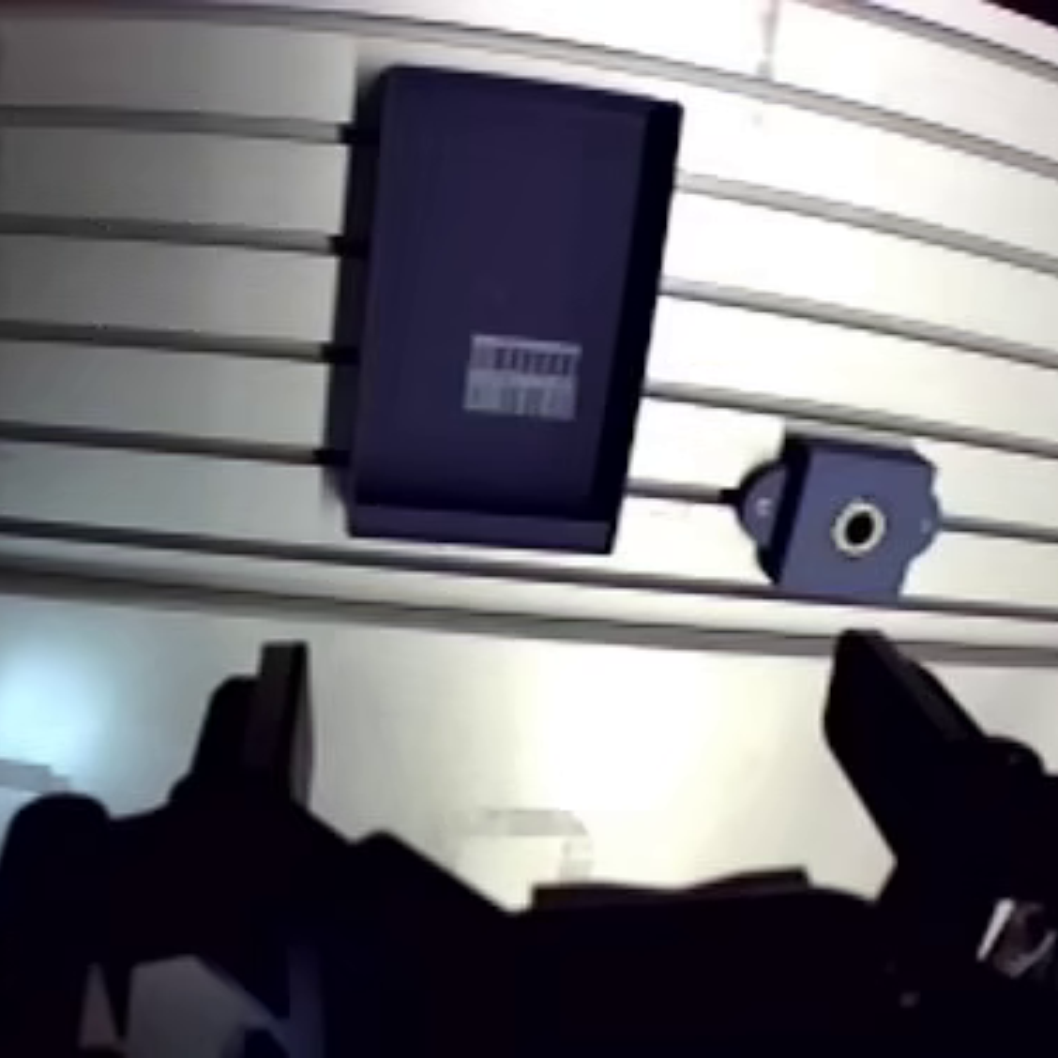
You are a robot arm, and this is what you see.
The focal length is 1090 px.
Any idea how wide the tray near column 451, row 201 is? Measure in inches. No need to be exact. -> 5 inches
